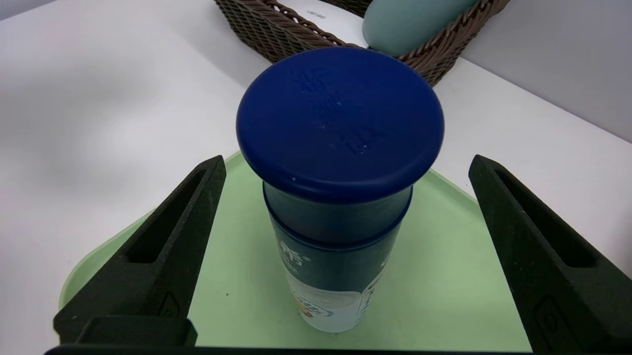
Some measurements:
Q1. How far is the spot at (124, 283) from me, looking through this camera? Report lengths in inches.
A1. roughly 3 in

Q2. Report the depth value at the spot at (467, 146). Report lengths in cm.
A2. roughly 30 cm

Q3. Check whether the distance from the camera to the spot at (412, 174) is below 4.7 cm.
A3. no

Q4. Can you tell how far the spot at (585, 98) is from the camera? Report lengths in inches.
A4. roughly 12 in

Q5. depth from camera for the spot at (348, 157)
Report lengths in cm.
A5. roughly 7 cm

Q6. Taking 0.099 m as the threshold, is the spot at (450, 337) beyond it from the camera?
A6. yes

